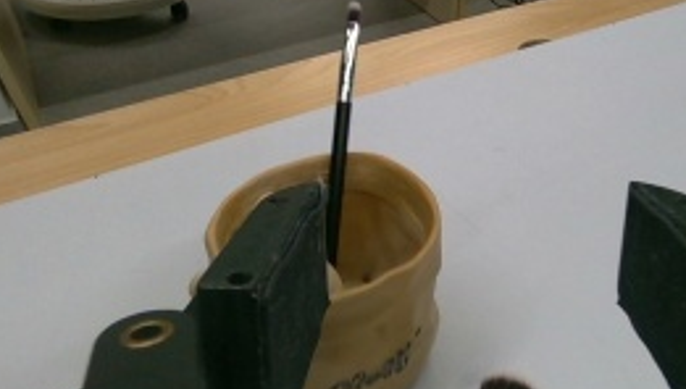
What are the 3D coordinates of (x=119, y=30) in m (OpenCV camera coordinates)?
(-0.663, -0.495, 1.807)

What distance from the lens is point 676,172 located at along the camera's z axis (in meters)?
0.313

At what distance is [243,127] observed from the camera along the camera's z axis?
0.399 m

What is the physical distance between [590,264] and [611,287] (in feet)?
0.052

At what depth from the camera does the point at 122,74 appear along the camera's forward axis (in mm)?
1612

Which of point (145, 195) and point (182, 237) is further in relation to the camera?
point (145, 195)

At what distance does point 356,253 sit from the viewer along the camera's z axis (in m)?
0.239

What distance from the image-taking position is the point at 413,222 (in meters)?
0.210

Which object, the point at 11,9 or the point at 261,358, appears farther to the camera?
the point at 11,9

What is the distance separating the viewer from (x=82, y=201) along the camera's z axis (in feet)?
1.055

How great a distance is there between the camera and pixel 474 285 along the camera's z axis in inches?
10.38

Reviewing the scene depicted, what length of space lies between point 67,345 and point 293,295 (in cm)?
20.9

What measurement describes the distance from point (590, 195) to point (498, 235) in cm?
6.3

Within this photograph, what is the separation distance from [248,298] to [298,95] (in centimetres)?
36.3

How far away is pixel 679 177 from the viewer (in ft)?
1.014

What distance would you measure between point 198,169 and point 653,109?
293 millimetres

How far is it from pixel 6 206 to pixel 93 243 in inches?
2.37

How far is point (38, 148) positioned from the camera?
1.283 ft

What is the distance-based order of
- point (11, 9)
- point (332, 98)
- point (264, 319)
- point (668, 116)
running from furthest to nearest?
point (11, 9)
point (332, 98)
point (668, 116)
point (264, 319)

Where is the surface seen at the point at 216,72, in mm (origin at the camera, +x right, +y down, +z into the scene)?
(-336, -332, 1602)

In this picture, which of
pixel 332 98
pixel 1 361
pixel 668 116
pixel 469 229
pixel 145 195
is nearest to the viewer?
pixel 1 361

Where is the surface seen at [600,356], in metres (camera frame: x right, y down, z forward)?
(0.109, 0.069, 0.231)
